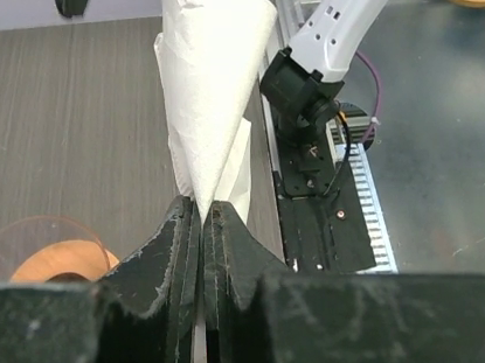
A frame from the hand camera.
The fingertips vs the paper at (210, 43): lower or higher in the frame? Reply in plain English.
The fingertips are lower in the frame.

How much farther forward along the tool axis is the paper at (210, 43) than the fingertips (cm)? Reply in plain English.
To be level with the paper at (210, 43), the gripper must still advance 2.2 cm.

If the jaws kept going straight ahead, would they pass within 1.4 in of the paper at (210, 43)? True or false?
false

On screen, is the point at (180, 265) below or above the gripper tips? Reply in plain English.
The point at (180, 265) appears below the gripper tips in the photo.

